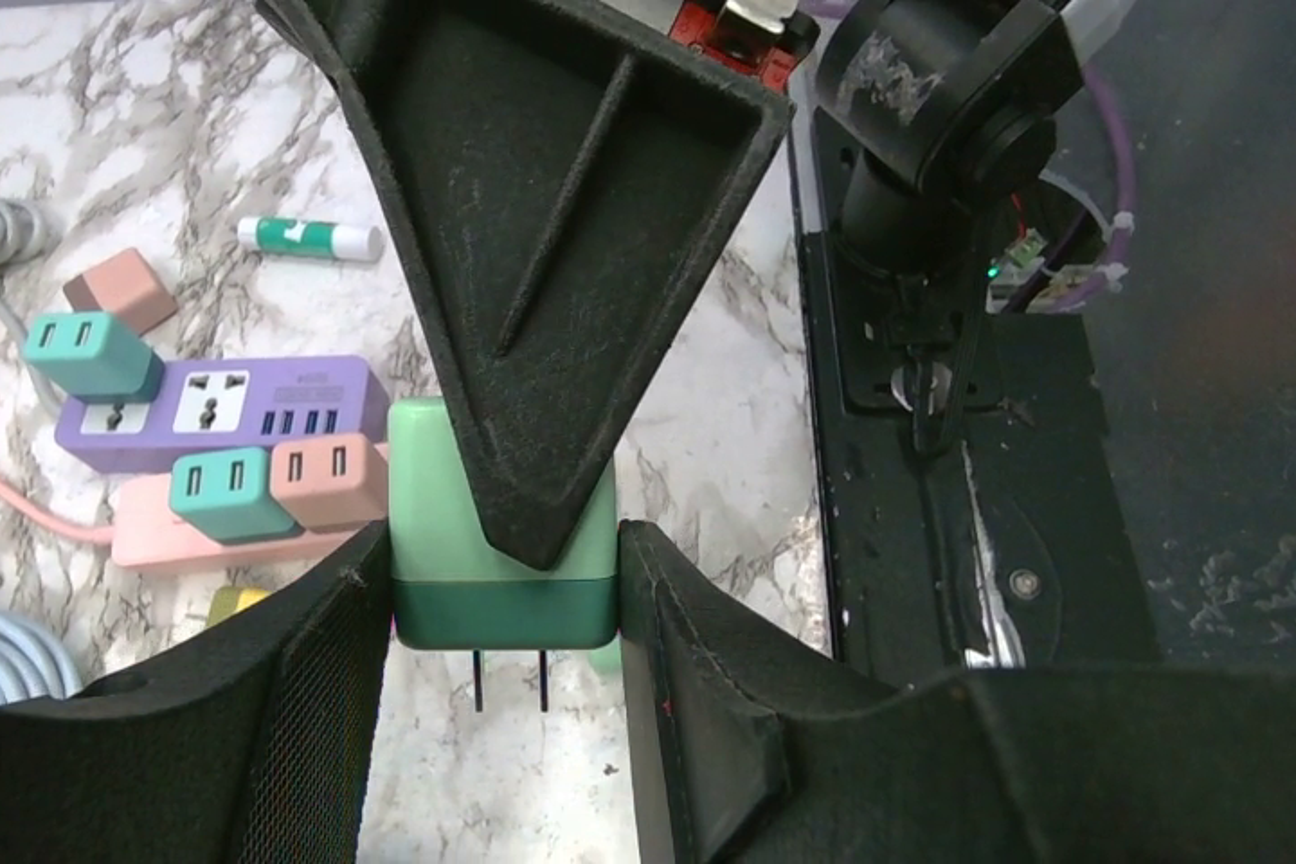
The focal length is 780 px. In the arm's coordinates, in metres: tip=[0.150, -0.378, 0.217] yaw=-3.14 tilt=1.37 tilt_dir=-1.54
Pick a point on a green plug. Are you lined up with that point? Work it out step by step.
Green plug: at (504, 603)
Going straight down, the gripper lands at: (507, 538)
Gap right in the image ≈ 0.001 m
Gap up in the image ≈ -0.014 m
Image right, in the arm's axes = (cos(yaw), sin(yaw)) = (cos(-3.14), sin(-3.14)) = (-1.000, -0.002)
Image up, in the arm's axes = (-sin(yaw), cos(yaw)) = (0.002, -1.000)
Move = gap right × image right + gap up × image up = 0.001 × (-1.000, -0.002) + (-0.014) × (0.002, -1.000) = (-0.001, 0.014) m
Target = tip + move = (0.150, -0.378) + (-0.001, 0.014) = (0.149, -0.364) m
Distance to move = √((-0.001)² + 0.014²) = 0.014 m
Lined up (within 0.02 m)? 0.014 < 0.02, so yes
